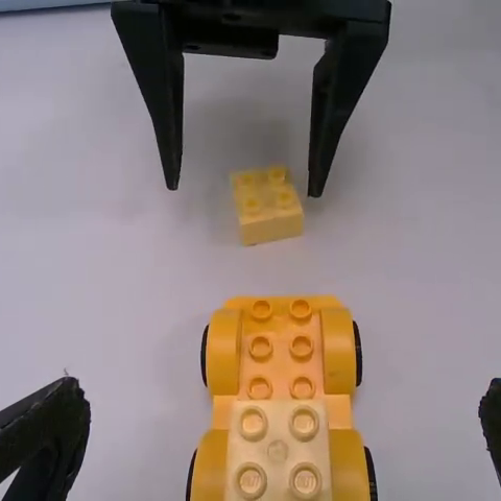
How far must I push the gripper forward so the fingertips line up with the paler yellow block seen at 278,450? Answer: About 1.3 centimeters
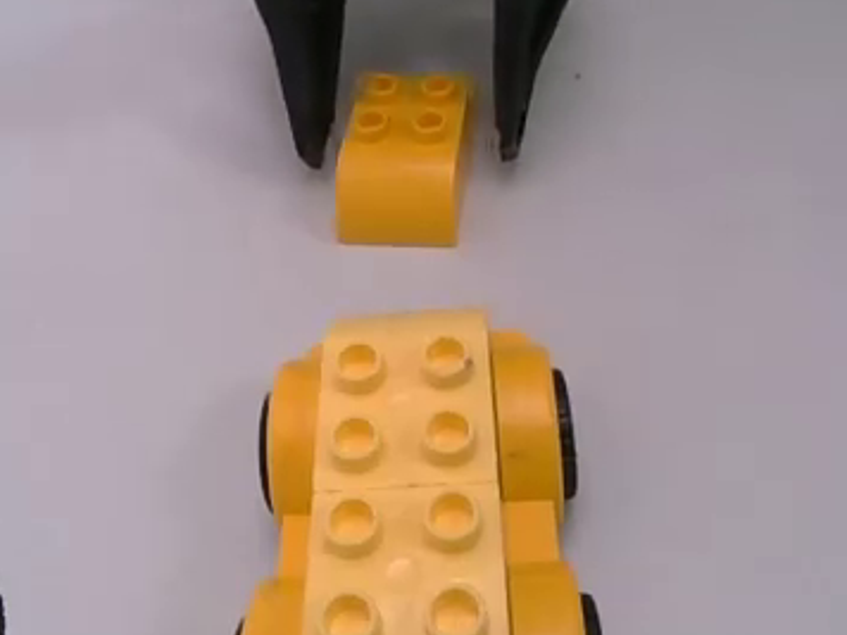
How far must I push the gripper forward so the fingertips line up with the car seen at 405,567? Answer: About 4.0 centimeters
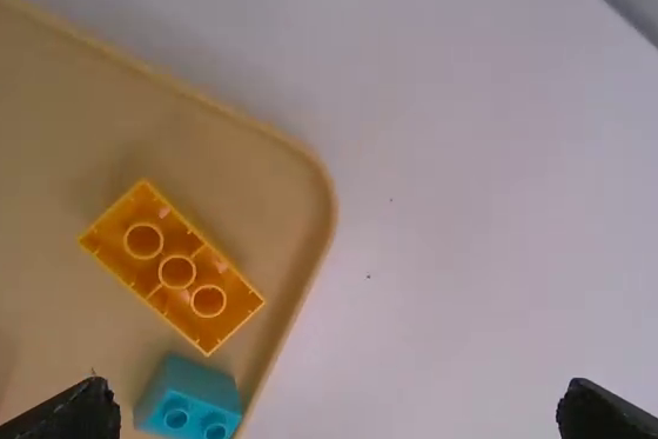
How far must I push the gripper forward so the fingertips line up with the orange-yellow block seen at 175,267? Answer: About 7.8 centimeters
